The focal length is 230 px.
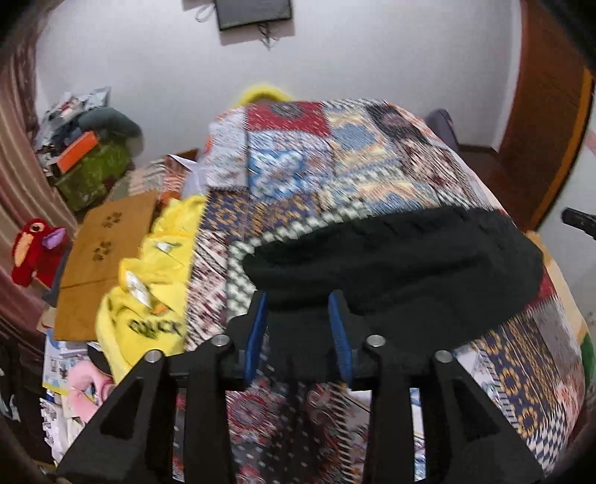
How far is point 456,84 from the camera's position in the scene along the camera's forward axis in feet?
3.574

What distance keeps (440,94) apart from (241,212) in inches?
65.60

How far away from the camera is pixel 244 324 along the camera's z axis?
3.50 inches

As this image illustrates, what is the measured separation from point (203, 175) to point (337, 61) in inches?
45.32

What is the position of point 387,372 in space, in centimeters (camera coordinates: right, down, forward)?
(2.8, 4.2, 6.0)

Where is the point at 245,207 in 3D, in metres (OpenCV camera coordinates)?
(-0.121, -0.074, 0.511)

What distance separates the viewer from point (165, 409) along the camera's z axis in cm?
4.9

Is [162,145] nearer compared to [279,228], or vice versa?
[279,228]

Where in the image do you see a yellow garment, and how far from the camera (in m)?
[157, 268], 0.362 m

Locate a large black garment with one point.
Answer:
[395, 261]

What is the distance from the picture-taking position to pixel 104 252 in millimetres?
470

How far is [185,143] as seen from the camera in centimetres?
132.9

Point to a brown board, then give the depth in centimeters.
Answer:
[108, 261], 45.3 centimeters

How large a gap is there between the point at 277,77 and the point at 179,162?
80.3cm

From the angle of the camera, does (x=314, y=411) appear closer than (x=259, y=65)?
Yes

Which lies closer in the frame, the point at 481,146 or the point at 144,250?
the point at 144,250

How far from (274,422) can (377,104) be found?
2.903 ft

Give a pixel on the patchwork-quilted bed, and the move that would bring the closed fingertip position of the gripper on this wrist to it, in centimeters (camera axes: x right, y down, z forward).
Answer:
(298,164), offset (0.0, -21.3, 39.1)

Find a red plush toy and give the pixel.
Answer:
(34, 250)

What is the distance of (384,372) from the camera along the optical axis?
0.198 feet

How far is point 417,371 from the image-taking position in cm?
6.3

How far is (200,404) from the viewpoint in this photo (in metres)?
0.048
